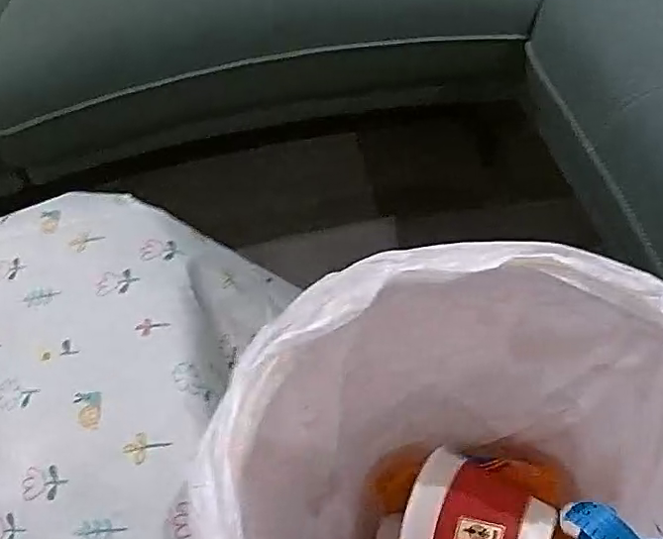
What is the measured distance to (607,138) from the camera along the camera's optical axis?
0.554 m

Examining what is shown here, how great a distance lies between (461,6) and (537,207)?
0.395 m

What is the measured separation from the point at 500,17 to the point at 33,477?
68.0 centimetres

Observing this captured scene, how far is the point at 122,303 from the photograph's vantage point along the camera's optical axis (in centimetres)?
29.5

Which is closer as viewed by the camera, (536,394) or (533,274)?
(533,274)

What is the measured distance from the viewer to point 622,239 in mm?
544

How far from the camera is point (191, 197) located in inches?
37.88

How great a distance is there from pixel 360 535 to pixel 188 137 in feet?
1.833

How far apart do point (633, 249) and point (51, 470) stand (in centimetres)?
50.7

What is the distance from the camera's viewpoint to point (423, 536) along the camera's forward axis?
12.68 inches

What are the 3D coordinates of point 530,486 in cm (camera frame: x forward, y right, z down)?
(35.1, 12.4, 13.5)

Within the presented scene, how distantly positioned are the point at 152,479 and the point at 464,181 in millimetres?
829

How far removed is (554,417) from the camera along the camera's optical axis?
0.333 m

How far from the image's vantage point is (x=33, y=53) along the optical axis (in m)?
0.616

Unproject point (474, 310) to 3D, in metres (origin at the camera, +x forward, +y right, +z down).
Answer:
(0.286, 0.068, 0.019)

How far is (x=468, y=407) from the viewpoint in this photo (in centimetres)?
34.9

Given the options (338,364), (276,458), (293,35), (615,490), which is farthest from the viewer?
(293,35)

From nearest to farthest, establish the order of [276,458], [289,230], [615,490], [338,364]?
[276,458], [338,364], [615,490], [289,230]

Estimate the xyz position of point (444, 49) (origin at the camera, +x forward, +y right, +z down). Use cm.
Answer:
(70.7, 12.2, -27.3)

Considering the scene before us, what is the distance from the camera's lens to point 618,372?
0.285 metres

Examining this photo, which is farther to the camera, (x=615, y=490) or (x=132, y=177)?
(x=132, y=177)

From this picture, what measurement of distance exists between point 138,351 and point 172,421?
0.042 m

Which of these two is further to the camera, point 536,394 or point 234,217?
point 234,217
